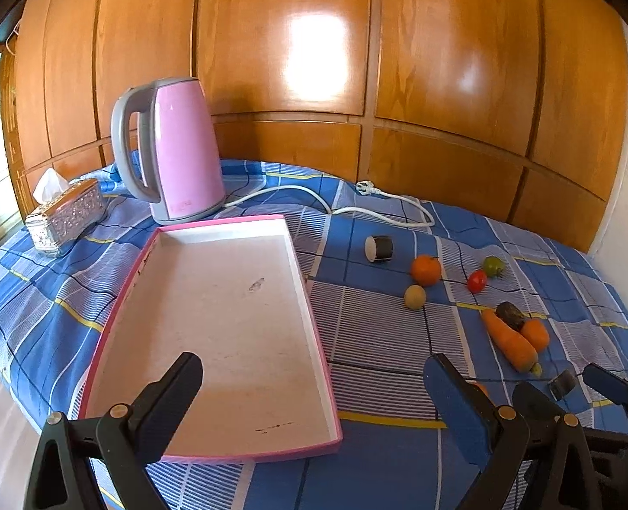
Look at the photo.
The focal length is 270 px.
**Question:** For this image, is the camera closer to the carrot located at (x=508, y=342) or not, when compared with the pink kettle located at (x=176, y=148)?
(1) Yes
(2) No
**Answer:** (1)

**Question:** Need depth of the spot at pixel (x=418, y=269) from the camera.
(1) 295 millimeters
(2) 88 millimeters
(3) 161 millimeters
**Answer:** (1)

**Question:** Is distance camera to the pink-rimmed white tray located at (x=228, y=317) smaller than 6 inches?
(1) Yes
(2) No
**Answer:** (2)

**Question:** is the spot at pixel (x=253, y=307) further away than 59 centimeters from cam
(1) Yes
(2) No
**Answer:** (2)

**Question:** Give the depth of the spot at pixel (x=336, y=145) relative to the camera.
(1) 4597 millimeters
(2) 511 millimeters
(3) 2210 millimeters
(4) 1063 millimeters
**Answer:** (2)

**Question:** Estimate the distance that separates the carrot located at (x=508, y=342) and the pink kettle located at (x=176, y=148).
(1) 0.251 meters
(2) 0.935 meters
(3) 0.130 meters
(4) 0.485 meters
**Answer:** (4)

